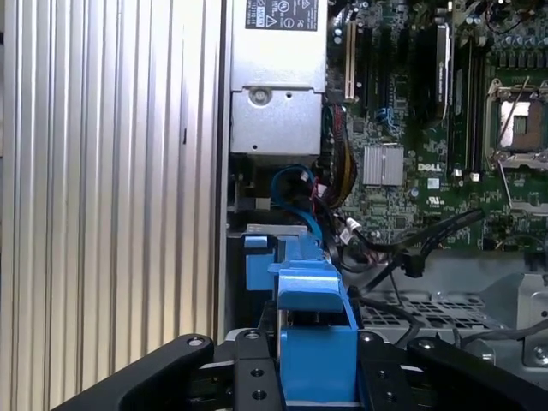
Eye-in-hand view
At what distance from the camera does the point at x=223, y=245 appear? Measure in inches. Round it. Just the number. 9
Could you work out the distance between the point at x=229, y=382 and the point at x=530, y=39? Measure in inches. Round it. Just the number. 18
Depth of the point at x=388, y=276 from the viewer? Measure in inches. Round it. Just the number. 15
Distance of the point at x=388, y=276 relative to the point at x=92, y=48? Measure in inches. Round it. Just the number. 17
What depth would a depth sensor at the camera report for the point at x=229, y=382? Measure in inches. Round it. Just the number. 4
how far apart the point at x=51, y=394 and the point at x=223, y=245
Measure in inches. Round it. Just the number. 14
